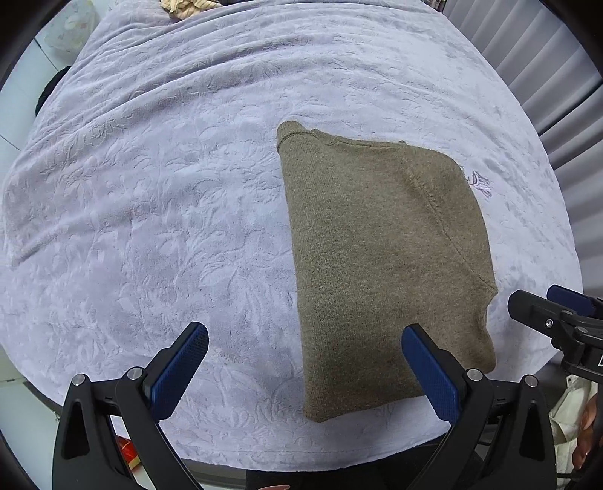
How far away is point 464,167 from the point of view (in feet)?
0.850

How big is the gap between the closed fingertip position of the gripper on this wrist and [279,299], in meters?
0.088

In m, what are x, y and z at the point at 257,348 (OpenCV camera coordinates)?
(-0.043, 0.090, 0.208)

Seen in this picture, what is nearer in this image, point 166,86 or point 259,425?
point 259,425

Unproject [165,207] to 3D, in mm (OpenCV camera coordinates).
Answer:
(-149, -52, 218)

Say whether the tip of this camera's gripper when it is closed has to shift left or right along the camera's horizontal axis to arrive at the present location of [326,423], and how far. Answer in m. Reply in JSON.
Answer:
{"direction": "right", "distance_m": 0.026}

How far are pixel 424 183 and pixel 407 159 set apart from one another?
0.114 ft

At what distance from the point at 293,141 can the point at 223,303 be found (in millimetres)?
178

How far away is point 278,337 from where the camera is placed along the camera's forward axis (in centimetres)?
20.9

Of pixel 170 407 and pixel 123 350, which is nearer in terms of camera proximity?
pixel 170 407

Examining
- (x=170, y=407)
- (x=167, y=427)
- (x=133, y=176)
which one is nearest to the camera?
(x=170, y=407)

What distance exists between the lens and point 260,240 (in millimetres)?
232

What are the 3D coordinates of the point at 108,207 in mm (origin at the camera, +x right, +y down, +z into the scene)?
(-247, -61, 213)

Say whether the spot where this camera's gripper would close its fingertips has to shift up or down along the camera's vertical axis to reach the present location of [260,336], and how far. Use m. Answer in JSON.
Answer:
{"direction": "down", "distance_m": 0.043}

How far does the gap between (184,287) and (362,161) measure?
0.738ft

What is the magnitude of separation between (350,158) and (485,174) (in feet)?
0.793

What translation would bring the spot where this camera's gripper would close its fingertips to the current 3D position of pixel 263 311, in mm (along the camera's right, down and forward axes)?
(-36, 19, 83)

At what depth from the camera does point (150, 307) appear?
19.7 cm

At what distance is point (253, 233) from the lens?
0.233 meters

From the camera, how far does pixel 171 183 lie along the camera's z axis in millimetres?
225

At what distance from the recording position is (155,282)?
202mm

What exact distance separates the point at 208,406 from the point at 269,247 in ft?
0.604

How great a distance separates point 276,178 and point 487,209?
29.5cm

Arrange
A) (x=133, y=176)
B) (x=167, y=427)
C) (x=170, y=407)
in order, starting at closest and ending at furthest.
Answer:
(x=170, y=407) < (x=167, y=427) < (x=133, y=176)

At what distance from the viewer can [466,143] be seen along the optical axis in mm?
268

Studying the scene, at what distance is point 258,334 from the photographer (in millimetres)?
210

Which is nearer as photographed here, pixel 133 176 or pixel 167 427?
pixel 167 427
